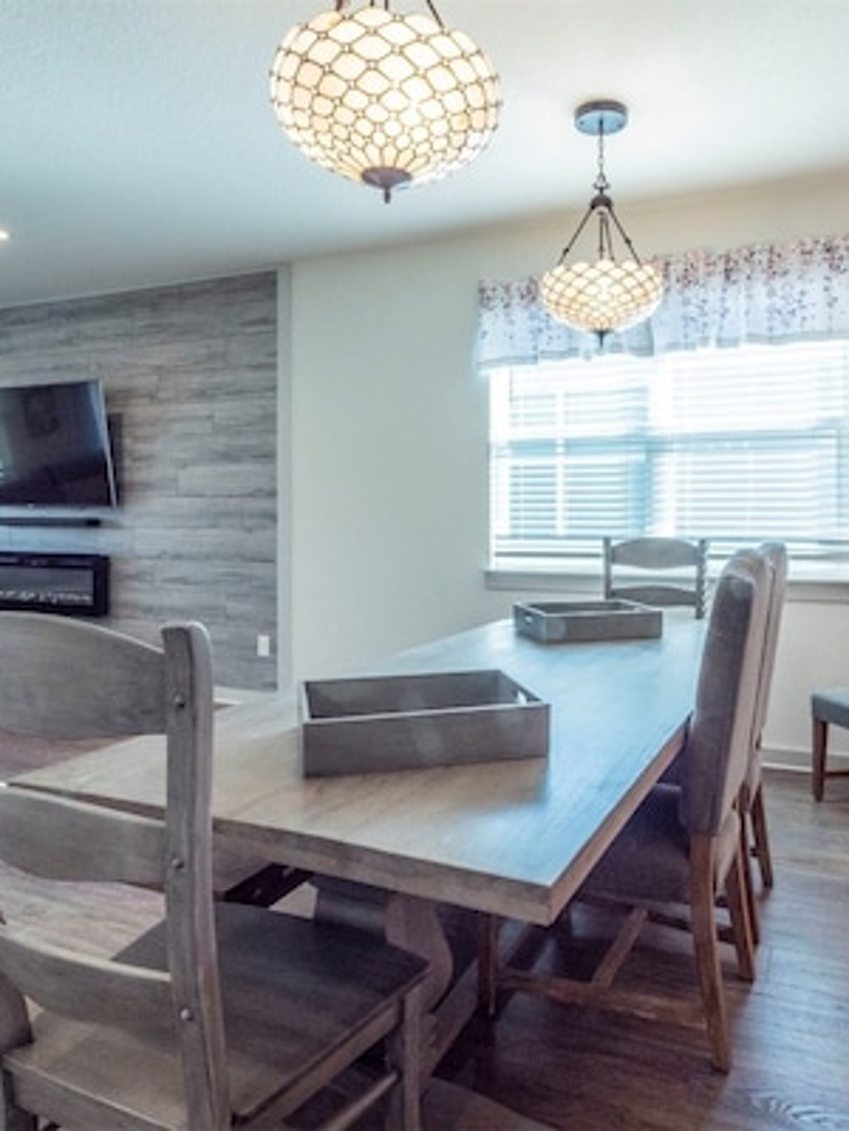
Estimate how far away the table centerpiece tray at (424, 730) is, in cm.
128.1
